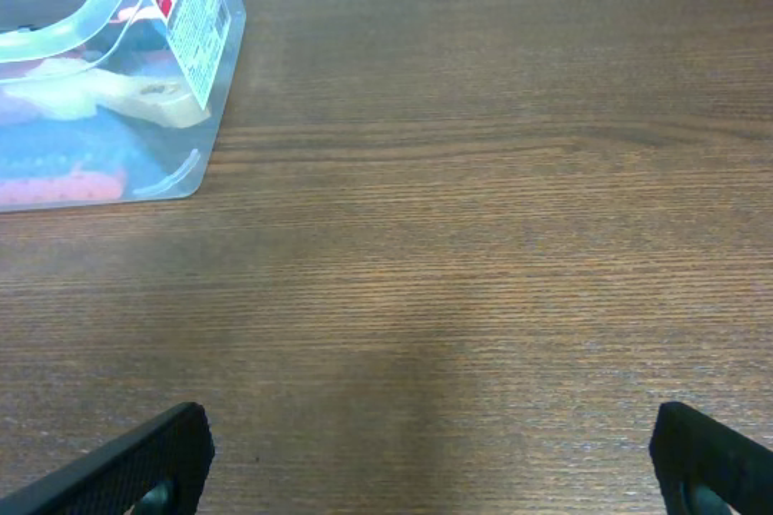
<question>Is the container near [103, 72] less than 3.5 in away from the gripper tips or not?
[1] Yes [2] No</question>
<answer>[2] No</answer>
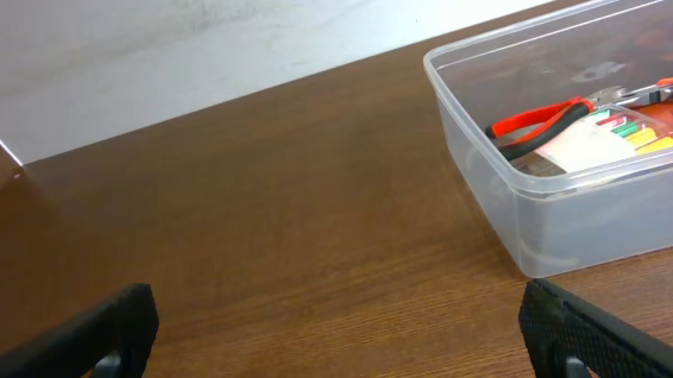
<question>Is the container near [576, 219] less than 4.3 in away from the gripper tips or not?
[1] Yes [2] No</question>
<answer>[2] No</answer>
